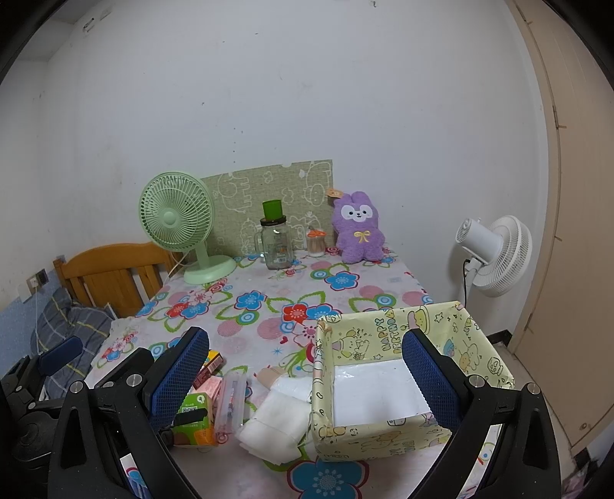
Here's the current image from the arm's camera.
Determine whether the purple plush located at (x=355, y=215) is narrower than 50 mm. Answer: Nope
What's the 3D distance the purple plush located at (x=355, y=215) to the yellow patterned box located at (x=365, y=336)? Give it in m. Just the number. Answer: 0.430
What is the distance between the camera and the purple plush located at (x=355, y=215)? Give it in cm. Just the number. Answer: 64.5
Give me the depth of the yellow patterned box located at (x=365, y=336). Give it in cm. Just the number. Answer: 28.6
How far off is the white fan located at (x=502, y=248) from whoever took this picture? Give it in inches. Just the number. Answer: 21.9
